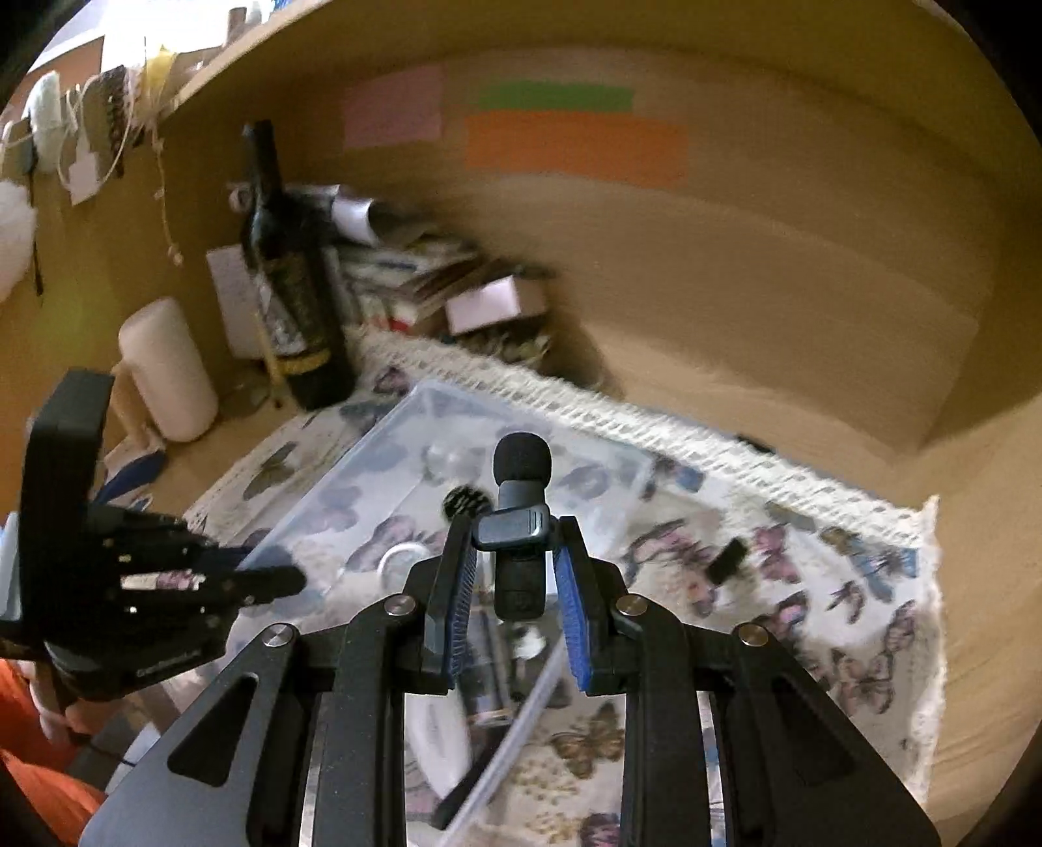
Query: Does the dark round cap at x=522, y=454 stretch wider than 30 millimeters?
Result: no
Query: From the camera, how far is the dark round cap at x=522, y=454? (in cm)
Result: approximately 13.8 centimeters
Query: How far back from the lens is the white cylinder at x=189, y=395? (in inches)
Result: approximately 12.8 inches
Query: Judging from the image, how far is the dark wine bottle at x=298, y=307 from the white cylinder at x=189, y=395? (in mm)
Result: approximately 171 millimeters
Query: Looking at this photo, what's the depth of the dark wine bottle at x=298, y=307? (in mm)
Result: approximately 305 millimeters
